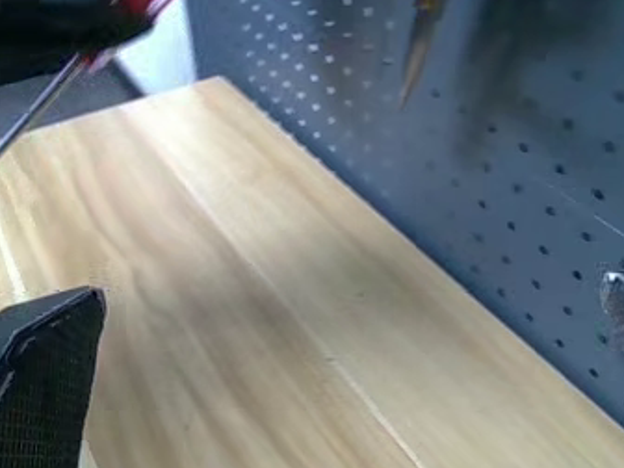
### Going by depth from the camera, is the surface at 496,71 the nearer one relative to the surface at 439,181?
Yep

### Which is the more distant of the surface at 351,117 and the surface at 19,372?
The surface at 351,117, I'd say.

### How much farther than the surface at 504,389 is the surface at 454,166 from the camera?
7.0 cm.

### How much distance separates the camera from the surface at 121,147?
Close to 62.7 cm.

